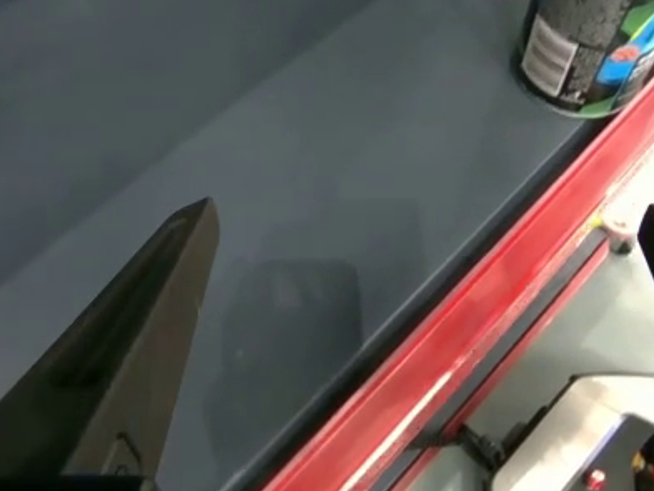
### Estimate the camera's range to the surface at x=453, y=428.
It's 1034 mm away.

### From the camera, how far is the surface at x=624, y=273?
I'd estimate 1172 mm.

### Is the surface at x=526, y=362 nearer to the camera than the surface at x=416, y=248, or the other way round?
Pretty sure it's the surface at x=416, y=248.

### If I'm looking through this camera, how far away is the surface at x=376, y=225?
Roughly 248 mm from the viewpoint.

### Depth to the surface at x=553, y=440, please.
The camera is 871 mm from the surface at x=553, y=440.

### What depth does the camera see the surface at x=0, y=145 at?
That's 292 mm.

